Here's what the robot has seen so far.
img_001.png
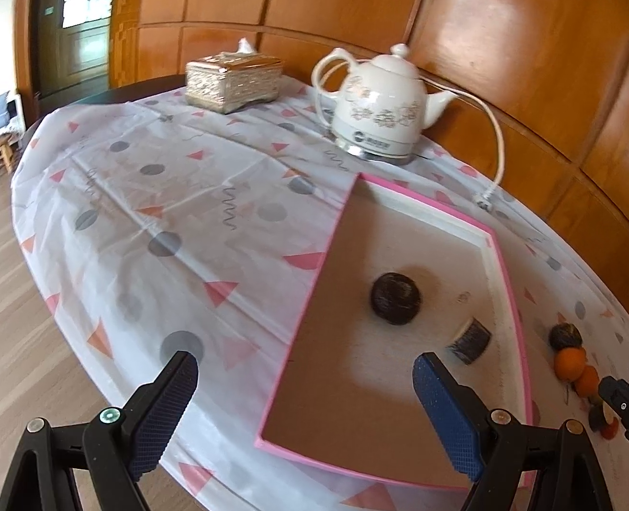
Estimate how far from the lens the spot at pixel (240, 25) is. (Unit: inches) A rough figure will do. 23 in
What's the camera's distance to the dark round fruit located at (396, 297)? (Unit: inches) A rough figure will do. 8 in
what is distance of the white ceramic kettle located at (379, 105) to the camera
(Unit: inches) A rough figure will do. 15 in
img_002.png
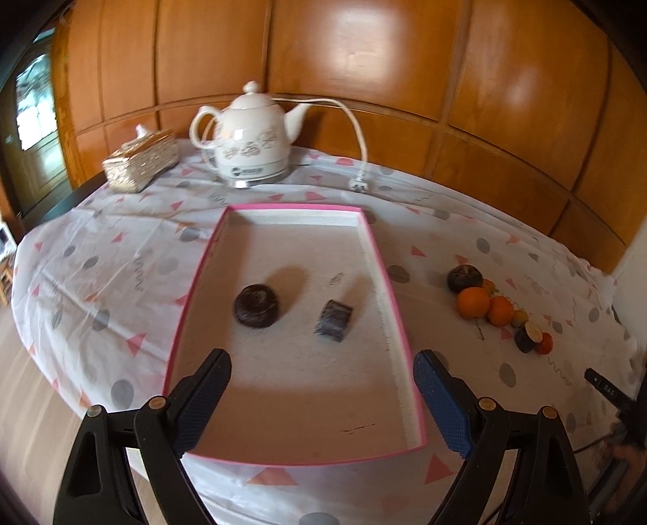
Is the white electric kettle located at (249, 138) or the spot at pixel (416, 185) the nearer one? the white electric kettle located at (249, 138)
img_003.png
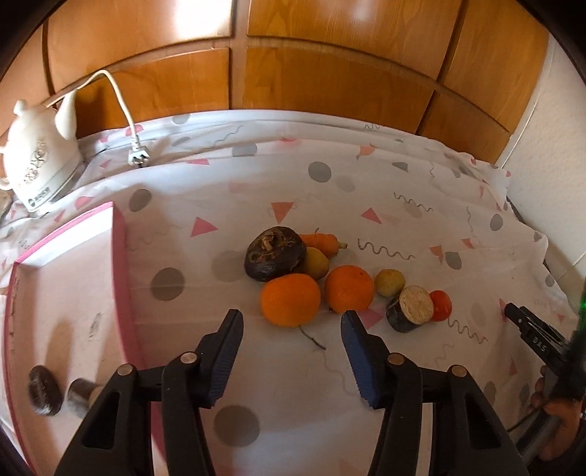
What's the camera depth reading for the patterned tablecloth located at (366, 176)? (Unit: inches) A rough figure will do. 11 in
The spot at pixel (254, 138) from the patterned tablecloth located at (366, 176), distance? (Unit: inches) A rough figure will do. 7 in
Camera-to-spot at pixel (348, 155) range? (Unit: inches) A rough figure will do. 11 in
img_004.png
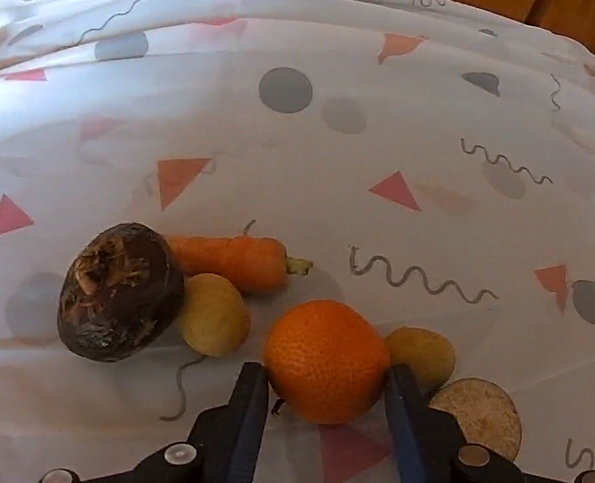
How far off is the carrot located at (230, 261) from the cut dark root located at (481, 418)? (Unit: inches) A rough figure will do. 4 in
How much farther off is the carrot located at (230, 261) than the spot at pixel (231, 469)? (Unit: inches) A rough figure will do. 3 in
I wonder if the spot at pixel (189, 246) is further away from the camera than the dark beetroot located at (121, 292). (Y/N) Y
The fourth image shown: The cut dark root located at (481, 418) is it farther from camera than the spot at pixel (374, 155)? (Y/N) N
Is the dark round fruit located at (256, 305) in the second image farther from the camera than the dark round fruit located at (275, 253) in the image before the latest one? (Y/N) Y
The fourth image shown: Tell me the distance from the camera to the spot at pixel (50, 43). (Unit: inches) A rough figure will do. 9 in
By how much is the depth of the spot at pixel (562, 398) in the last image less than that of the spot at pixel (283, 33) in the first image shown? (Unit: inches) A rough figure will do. 16 in
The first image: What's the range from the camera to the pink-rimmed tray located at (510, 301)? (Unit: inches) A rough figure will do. 9 in
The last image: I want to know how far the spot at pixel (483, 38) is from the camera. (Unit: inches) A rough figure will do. 12 in
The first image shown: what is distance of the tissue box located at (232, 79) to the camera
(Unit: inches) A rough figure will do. 17 in
